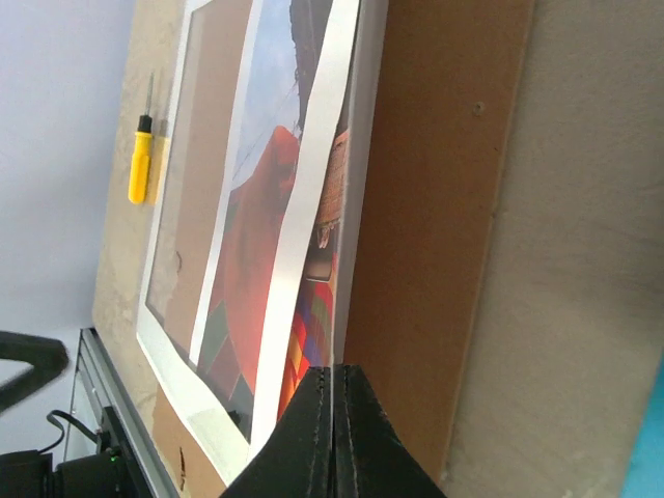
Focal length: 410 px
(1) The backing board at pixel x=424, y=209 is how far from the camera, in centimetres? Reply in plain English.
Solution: Its depth is about 17.7 centimetres.
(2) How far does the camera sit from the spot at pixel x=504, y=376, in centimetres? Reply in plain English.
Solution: Somewhere near 14.7 centimetres.
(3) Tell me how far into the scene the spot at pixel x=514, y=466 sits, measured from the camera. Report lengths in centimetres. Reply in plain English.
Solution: That's 14.2 centimetres.
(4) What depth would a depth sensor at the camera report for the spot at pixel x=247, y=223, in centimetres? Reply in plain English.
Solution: Its depth is about 28.1 centimetres.
